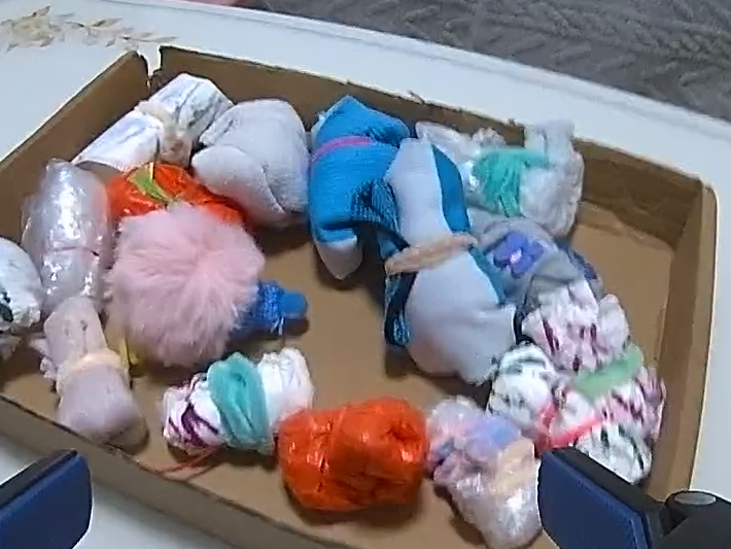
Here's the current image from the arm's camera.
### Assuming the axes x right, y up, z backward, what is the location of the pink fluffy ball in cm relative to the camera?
(-4.9, 0.7, -24.1)

